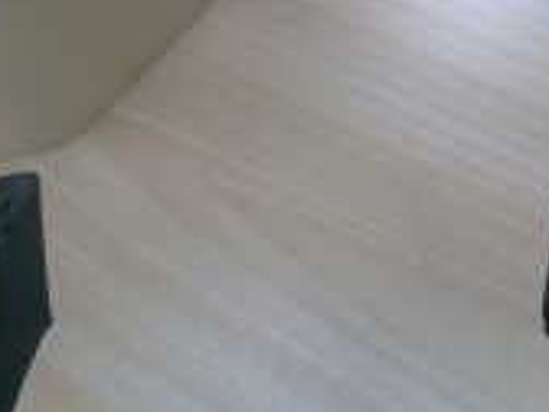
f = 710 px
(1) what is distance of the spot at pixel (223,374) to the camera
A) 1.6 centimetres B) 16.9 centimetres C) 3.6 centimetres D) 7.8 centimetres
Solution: B) 16.9 centimetres
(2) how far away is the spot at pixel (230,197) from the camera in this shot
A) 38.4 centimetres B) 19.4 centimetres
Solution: B) 19.4 centimetres
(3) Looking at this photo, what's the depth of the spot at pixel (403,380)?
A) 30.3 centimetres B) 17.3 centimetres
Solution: B) 17.3 centimetres
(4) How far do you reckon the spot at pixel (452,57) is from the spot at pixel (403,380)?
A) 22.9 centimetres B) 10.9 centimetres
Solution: B) 10.9 centimetres
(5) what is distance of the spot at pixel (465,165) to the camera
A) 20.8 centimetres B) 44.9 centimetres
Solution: A) 20.8 centimetres
